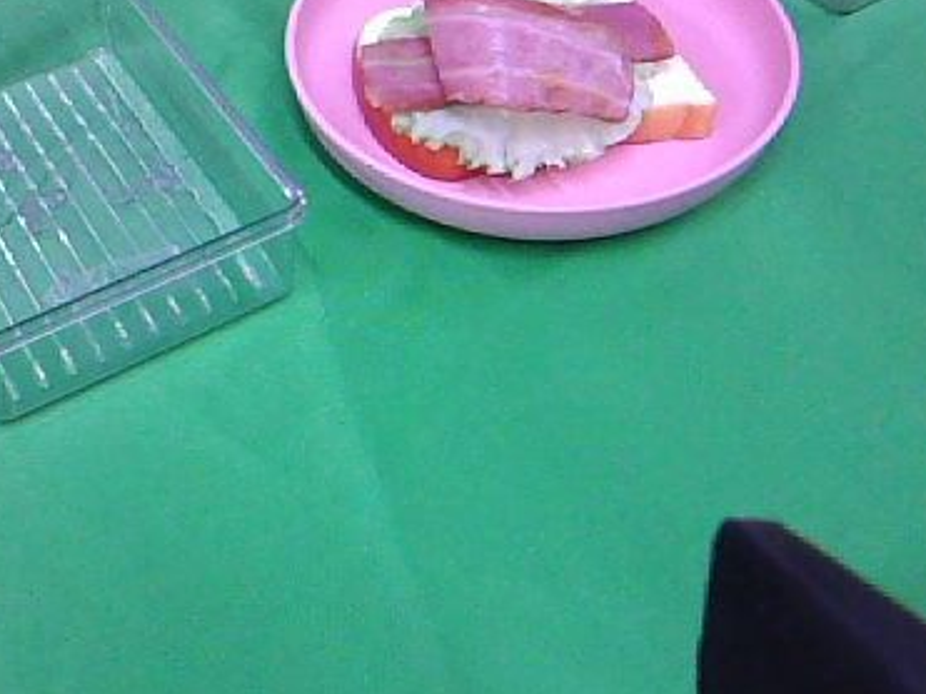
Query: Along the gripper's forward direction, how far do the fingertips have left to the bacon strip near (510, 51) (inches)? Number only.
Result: 14.5
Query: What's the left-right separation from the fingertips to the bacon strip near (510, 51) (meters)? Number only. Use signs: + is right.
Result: 0.078
